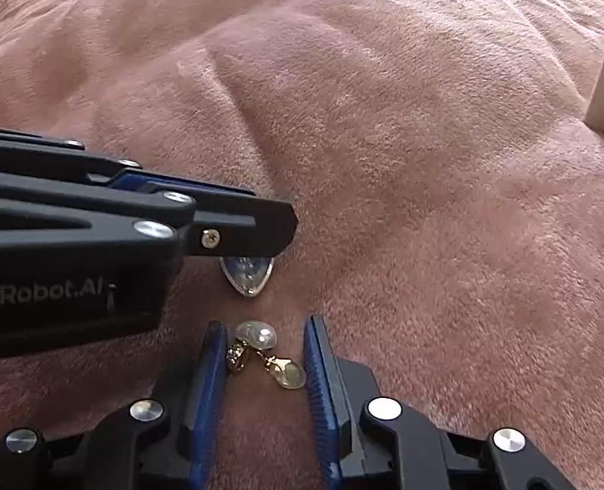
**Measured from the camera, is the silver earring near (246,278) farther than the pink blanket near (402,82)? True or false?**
False.

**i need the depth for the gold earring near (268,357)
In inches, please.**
Roughly 4.7 inches.

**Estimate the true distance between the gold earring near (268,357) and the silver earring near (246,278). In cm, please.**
Best guess: 2.7 centimeters.

